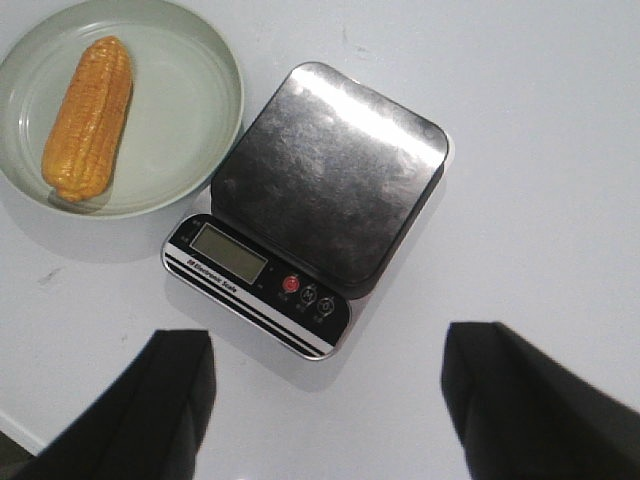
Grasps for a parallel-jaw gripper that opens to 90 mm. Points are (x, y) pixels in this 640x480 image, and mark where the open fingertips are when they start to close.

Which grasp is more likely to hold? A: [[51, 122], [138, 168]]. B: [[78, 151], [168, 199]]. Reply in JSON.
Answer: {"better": "A", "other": "finger_hits_object"}

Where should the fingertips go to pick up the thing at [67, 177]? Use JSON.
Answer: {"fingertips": [[47, 128], [145, 133]]}

